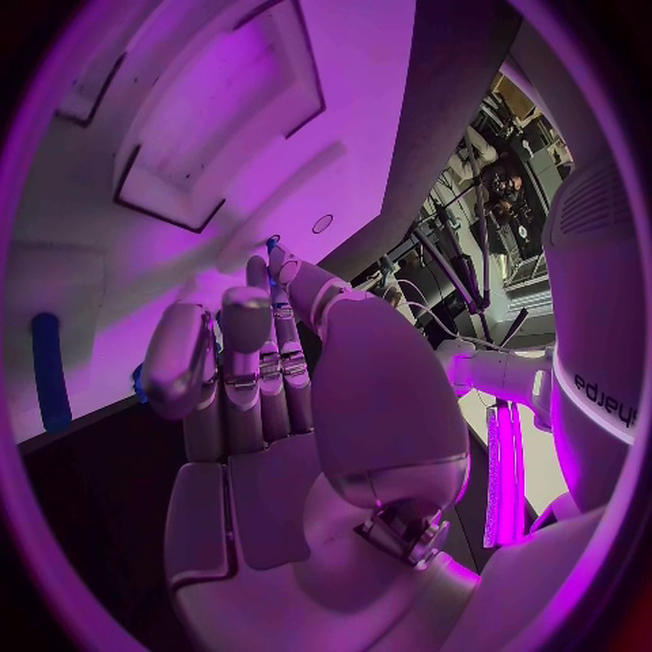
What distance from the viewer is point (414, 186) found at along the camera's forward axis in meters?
0.23

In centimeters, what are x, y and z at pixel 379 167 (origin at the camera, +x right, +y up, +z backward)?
(5.4, 11.6, -13.9)

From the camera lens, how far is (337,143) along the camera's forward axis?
9.1 centimetres

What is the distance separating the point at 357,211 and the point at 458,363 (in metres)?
0.41

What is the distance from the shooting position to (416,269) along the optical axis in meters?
1.47

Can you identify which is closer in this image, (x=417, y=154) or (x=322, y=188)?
(x=322, y=188)

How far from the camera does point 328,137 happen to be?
0.274 ft

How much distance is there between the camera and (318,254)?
0.23 m

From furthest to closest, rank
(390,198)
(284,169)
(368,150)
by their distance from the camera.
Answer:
1. (390,198)
2. (368,150)
3. (284,169)

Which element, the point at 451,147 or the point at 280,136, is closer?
the point at 280,136

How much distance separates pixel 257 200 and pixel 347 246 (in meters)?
0.22

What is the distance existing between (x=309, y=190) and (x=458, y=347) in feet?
1.62

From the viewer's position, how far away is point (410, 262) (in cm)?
148.6

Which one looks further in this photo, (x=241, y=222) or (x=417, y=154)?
(x=417, y=154)

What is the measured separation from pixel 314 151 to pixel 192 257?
0.09 meters

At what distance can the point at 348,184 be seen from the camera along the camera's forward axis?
0.13 m

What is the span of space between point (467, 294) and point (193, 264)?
74.7 cm

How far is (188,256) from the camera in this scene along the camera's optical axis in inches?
3.59

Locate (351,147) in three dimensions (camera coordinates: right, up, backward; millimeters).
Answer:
(20, 95, -99)

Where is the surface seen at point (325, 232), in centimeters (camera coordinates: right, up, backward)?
(0.4, 7.8, -18.3)

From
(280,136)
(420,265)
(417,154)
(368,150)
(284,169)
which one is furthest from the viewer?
(420,265)

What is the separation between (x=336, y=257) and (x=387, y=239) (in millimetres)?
219

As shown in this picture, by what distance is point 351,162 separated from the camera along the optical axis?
112 mm
